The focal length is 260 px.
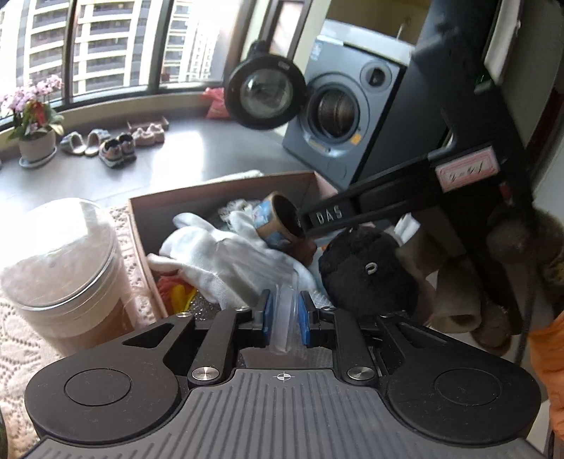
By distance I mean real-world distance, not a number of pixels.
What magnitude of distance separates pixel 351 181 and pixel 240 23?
1.564 m

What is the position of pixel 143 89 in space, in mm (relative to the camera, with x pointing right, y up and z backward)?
(-1004, 1040, -1512)

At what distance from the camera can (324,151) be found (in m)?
1.500

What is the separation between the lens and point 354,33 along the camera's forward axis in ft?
3.679

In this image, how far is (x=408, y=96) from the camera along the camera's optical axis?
1.047 metres

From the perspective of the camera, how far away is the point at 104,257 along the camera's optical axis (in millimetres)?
100

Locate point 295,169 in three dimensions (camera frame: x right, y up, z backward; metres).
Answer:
(0.079, 0.382, -1.568)

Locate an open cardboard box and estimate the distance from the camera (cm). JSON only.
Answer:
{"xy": [226, 196], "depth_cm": 22.6}

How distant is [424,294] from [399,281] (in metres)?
0.053

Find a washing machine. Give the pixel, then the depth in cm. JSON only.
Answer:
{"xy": [338, 116], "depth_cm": 140.7}

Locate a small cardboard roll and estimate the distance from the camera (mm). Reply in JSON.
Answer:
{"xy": [279, 222], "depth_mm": 184}

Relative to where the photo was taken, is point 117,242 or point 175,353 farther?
point 117,242

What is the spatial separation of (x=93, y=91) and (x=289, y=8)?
1.506 m

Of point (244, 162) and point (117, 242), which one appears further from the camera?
point (244, 162)

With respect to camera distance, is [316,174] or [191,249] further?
[316,174]

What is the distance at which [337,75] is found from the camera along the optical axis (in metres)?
1.270

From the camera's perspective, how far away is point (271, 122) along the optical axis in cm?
152.5

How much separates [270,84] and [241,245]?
1483 millimetres

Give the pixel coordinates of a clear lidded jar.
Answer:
(63, 268)

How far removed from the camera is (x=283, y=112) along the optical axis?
4.900ft

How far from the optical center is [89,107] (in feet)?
4.051
